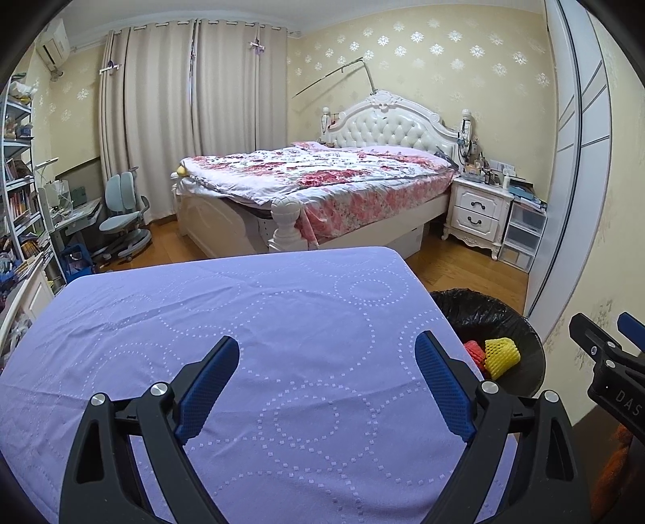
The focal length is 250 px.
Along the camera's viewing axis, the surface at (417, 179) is 54 in out.
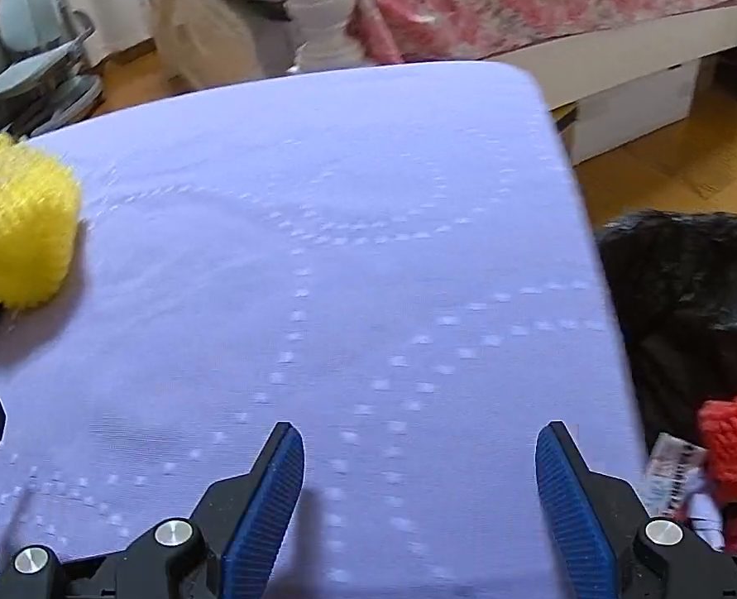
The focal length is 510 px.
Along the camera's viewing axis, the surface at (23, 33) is 71 in out.
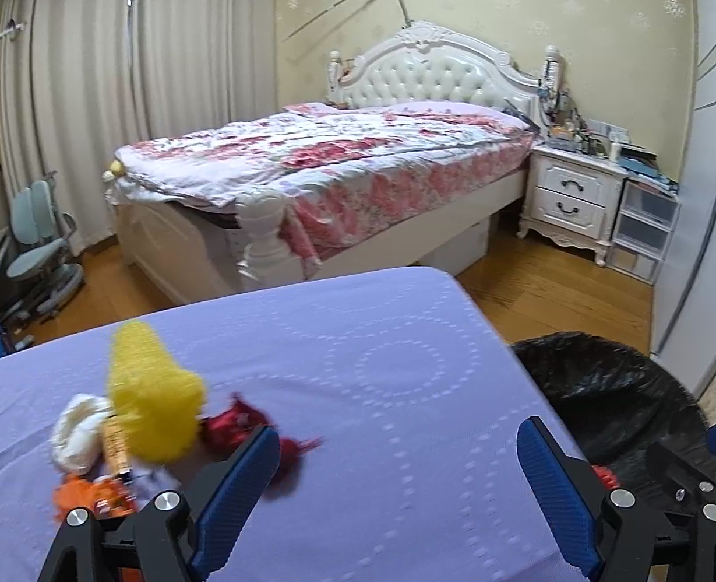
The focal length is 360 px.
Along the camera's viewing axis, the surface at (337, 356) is 10 in out.
